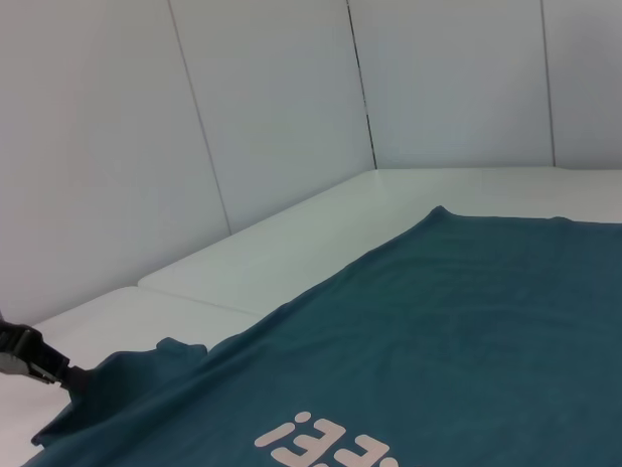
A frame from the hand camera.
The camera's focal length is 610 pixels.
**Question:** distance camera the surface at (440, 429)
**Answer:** approx. 44.4 centimeters

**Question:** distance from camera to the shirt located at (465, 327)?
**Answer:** approx. 57.9 centimeters

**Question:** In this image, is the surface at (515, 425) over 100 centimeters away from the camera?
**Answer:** no

